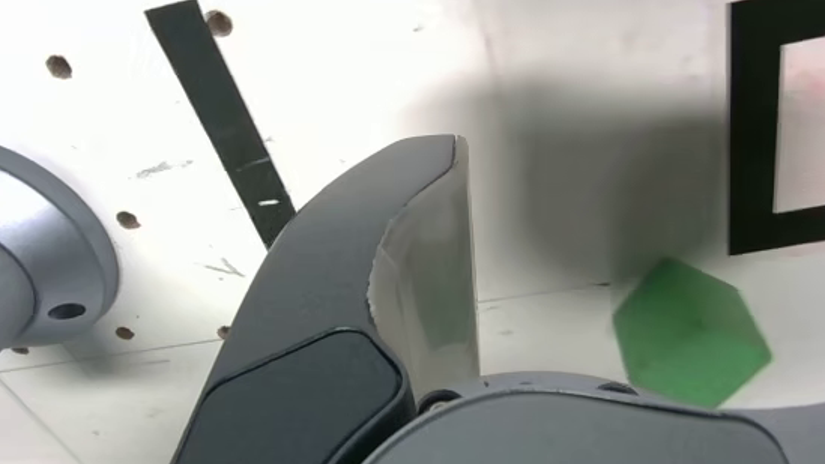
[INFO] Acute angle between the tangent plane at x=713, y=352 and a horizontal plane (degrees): 12
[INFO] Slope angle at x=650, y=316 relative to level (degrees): 89
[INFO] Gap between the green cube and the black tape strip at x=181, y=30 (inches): 5.6
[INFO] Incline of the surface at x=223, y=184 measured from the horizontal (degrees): 0
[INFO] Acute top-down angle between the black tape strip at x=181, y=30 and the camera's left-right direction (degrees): 73
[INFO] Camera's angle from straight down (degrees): 36
